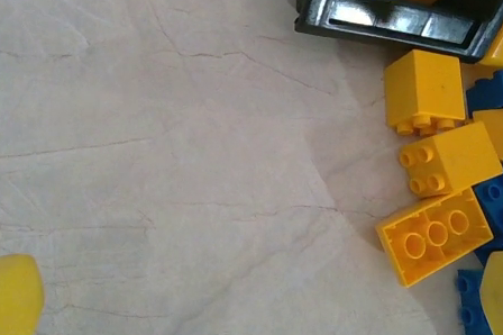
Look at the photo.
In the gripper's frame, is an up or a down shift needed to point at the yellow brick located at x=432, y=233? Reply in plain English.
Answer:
You'd move down.
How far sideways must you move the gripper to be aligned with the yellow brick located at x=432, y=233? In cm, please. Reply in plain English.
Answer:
9.5 centimetres right.
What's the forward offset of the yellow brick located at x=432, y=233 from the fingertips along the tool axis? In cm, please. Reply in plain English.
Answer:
That'd be 11.7 centimetres.
